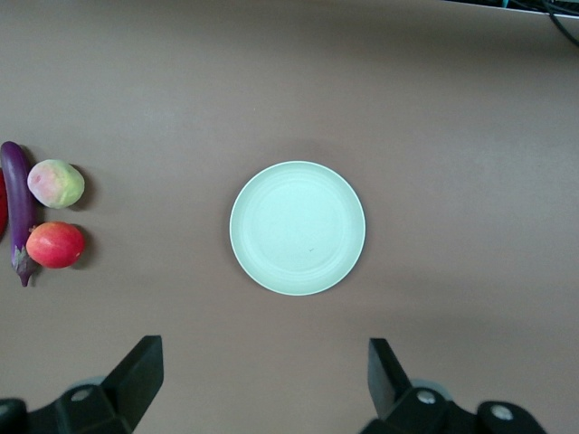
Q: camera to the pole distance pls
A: pole not visible
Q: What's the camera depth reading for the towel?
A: no towel in view
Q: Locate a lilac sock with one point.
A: lilac sock not visible
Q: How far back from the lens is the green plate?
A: approx. 59.7 cm
